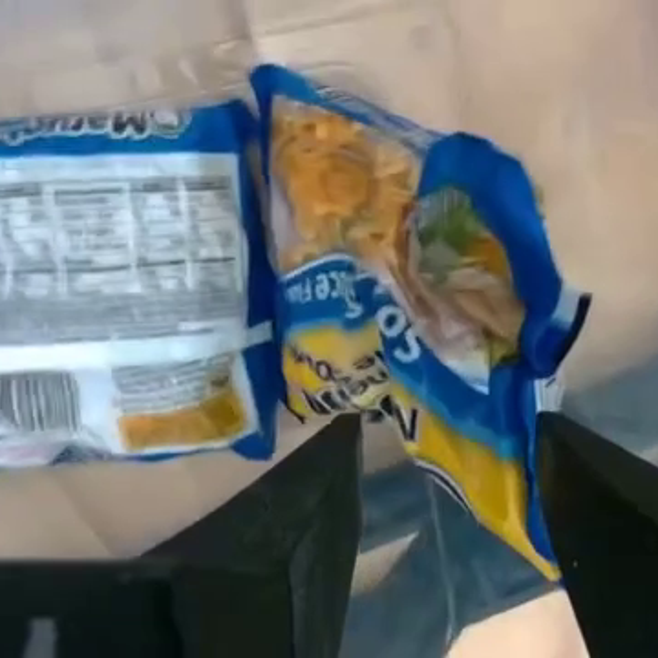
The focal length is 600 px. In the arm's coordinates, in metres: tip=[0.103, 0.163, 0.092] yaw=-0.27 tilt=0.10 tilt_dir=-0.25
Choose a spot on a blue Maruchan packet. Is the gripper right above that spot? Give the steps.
Blue Maruchan packet: at (430, 311)
Spot straight below the gripper: (443, 395)
Gap right in the image ~ -0.002 m
Gap up in the image ~ 0.015 m
Image right, in the arm's axes = (cos(yaw), sin(yaw)) = (cos(-0.27), sin(-0.27)) = (0.964, -0.267)
Image up, in the arm's axes = (-sin(yaw), cos(yaw)) = (0.267, 0.964)
Move = gap right * image right + gap up * image up = -0.002 * (0.964, -0.267) + 0.015 * (0.267, 0.964) = (0.002, 0.015) m
Goal = tip + move = (0.103, 0.163) + (0.002, 0.015) = (0.105, 0.178) m
Length of the move = sqrt(0.002**2 + 0.015**2) = 0.015 m
Lined up (within 0.02 m)? 0.015 < 0.02, so yes
